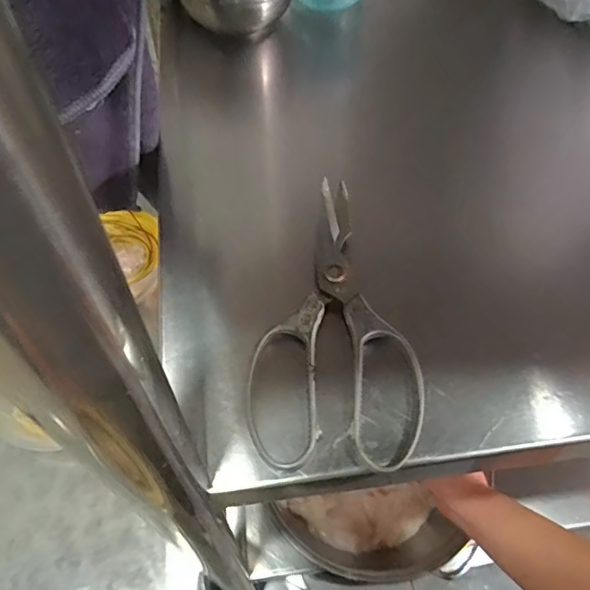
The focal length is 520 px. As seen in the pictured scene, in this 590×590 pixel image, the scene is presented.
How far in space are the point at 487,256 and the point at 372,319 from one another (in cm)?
59.8

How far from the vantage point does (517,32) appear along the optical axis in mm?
555

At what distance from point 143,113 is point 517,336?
2.436 ft

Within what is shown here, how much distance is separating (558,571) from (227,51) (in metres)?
0.55

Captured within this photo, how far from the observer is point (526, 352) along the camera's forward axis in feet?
2.92

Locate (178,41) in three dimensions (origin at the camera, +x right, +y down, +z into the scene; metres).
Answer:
(-0.117, -0.254, 0.520)

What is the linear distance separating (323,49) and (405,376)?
16.40 inches

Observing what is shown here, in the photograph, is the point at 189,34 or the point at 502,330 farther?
the point at 502,330

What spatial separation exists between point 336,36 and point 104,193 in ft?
1.03

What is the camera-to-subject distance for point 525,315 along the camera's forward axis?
860 mm

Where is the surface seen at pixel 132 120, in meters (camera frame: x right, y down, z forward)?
(-0.114, -0.122, 0.365)

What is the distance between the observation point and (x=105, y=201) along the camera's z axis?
39.6cm

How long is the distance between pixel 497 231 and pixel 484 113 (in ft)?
0.64

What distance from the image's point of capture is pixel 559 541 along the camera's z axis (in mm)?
440

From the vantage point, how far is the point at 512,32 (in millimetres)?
561

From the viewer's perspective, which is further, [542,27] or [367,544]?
[367,544]

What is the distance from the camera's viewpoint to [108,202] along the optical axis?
1.304ft

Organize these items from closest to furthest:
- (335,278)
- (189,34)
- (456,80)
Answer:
(335,278) < (189,34) < (456,80)

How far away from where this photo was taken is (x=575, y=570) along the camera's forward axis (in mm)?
419

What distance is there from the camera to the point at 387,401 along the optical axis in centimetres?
28.8

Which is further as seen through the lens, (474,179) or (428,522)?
(474,179)

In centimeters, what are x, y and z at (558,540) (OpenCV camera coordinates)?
(22.4, 20.8, 44.2)

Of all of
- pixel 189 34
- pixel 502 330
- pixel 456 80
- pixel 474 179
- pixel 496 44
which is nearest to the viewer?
pixel 189 34
